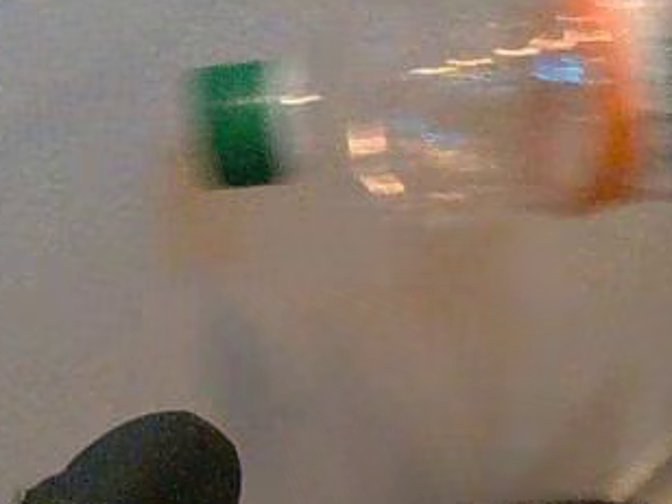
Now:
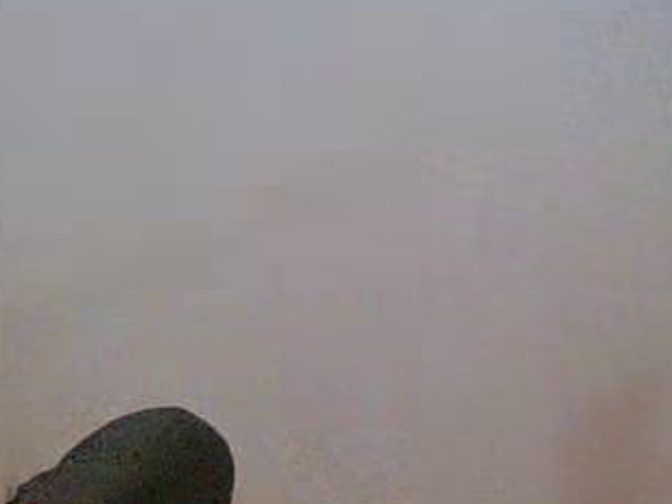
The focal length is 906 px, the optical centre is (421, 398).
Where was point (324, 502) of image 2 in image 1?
[342, 356]
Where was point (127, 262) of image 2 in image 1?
[26, 41]
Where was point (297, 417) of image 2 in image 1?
[307, 251]
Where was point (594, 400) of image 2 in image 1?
hidden
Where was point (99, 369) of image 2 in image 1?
[10, 238]
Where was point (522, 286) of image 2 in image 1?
hidden
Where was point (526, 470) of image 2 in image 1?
[571, 262]
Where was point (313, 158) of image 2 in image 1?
out of view
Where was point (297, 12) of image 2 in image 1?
out of view
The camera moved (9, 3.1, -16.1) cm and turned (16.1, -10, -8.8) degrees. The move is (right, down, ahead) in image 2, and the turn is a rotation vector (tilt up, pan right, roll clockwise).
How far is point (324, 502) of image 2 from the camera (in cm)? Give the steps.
Match in image 1: (342, 356)
Lens distortion: small
Corrected for the turn = (342, 356) rotated by (-16.1, 10, 8.8) degrees = (488, 615)
Parallax in x = 488 - 324 = 164 px
Pixels from centre = 488 - 421 = 67 px
Depth = (focal length · move right - pixels from centre · move ahead) / parallax = (906 · 9 - 67 · (-16.1)) / 164 = (8154 - (-1078.7)) / 164 = 9232.7 / 164 = 56.3 cm
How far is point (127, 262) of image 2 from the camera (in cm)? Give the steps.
Match in image 1: (26, 41)
Lens distortion: small
Corrected for the turn = (26, 41) rotated by (-16.1, 10, 8.8) degrees = (256, 285)
Parallax in x = 256 - 127 = 129 px
Pixels from centre = 256 - 421 = -165 px
Depth = (focal length · move right - pixels from centre · move ahead) / parallax = (906 · 9 - (-165) · (-16.1)) / 129 = (8154 - 2656.5) / 129 = 5497.5 / 129 = 42.6 cm
